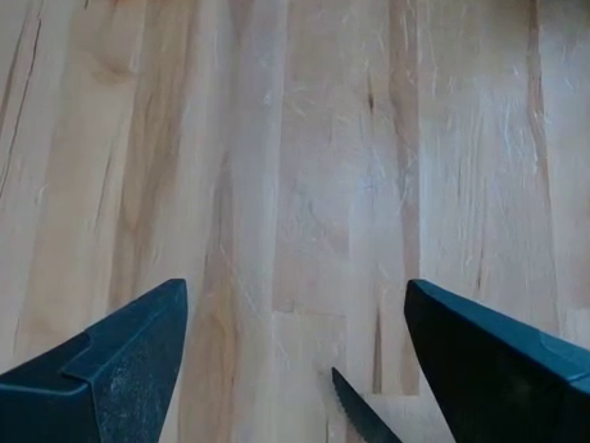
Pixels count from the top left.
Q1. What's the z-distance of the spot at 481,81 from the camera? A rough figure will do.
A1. 28 cm.

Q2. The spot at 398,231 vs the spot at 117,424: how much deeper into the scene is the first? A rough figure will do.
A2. 19 cm.

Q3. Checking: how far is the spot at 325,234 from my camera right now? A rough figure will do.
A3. 25 cm.

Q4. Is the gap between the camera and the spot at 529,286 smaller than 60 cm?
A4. Yes.

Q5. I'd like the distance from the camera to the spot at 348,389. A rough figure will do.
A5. 23 cm.

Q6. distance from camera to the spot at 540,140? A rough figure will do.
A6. 28 cm.

